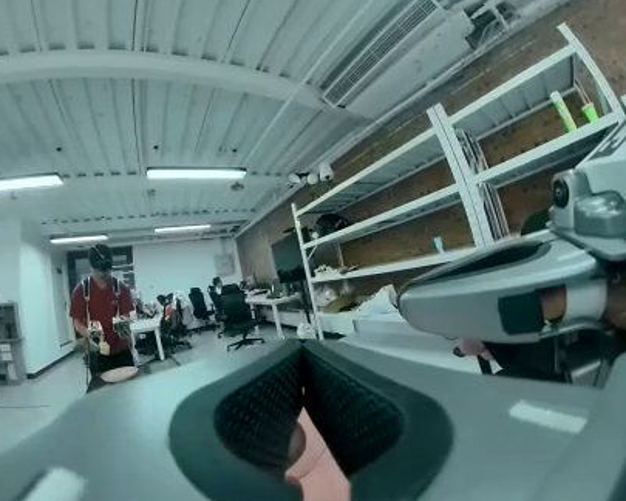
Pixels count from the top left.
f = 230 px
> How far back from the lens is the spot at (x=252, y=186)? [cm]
403.1 cm
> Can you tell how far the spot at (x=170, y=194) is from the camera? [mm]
3544 mm
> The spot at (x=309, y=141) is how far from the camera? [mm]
3109 mm
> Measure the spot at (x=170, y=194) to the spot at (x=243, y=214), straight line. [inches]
73.2 in
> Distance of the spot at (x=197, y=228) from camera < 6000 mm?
yes
